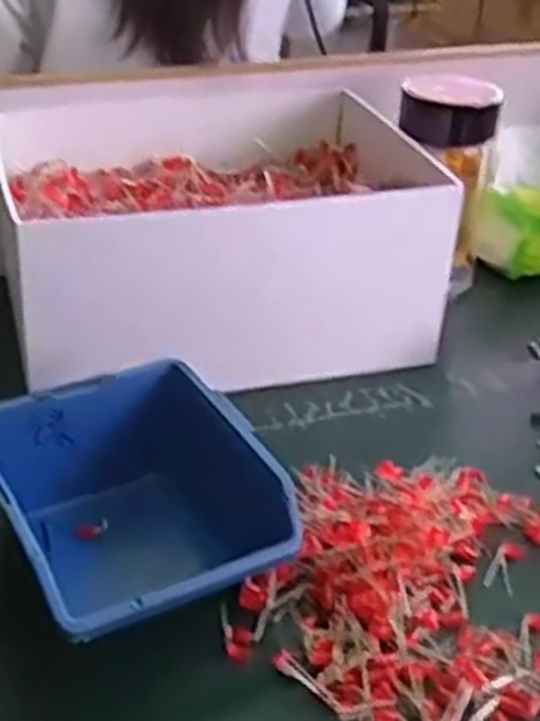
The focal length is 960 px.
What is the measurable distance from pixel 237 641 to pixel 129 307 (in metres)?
0.192

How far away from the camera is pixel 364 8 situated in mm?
1364

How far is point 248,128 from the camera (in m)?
0.659

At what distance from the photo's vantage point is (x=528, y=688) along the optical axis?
39.8 centimetres

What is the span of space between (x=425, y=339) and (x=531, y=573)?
0.180 m

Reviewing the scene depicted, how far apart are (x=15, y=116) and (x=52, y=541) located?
29.6 centimetres

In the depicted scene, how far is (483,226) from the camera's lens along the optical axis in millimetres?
692

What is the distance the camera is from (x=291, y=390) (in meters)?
0.570

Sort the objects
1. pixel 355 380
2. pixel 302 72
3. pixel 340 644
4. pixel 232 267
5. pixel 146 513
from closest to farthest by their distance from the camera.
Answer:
pixel 340 644 < pixel 146 513 < pixel 232 267 < pixel 355 380 < pixel 302 72

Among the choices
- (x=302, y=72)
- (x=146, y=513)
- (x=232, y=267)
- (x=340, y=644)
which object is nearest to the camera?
(x=340, y=644)

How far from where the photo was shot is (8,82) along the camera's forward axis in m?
0.604

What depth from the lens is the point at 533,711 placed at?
0.390 metres

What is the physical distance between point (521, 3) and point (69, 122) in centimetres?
217.6

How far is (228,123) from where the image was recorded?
0.656 meters

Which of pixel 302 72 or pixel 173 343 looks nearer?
pixel 173 343

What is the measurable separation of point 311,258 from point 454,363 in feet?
0.407

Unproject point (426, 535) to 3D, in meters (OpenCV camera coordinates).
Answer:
(0.069, 0.077, 0.435)

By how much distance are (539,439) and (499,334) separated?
11.6 cm

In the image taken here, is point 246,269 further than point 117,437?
Yes

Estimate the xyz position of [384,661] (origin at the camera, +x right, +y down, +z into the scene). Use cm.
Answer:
(4.7, 12.2, 40.2)

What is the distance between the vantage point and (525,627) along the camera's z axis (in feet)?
1.394

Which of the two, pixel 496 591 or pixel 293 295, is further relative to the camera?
pixel 293 295

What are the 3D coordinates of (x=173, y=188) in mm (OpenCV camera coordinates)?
(-63, -113, 628)
